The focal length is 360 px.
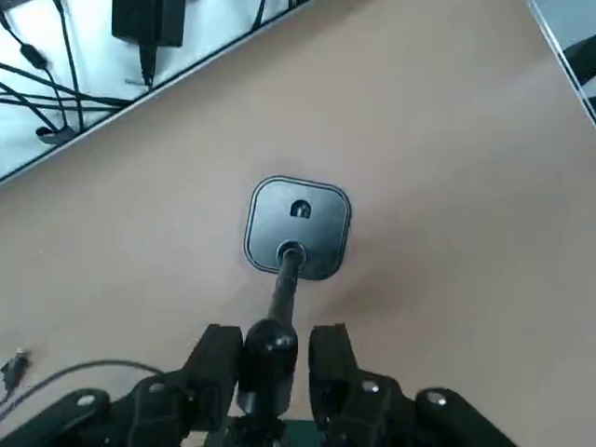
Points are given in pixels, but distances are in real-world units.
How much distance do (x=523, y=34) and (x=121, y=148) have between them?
53.5cm

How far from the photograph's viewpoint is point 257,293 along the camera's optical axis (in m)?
0.47

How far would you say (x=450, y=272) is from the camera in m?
0.46

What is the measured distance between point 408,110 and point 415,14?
0.401 ft

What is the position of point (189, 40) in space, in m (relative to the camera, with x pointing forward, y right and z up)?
(0.464, -0.144, 0.243)

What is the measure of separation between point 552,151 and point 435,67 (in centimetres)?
18.5

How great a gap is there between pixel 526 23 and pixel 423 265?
33.5 centimetres

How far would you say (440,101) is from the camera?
0.46 metres

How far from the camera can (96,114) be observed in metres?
0.46

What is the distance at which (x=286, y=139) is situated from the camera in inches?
18.12

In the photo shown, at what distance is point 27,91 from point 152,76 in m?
0.17

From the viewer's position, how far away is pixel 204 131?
46.0 cm

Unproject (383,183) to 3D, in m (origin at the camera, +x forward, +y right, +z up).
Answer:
(0.461, 0.105, 0.056)

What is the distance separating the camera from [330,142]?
1.509 feet

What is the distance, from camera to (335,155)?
460mm

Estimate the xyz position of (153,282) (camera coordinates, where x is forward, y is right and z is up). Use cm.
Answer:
(46.6, -19.2, -7.2)

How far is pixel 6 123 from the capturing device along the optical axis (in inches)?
18.33

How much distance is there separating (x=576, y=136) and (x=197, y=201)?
0.49m
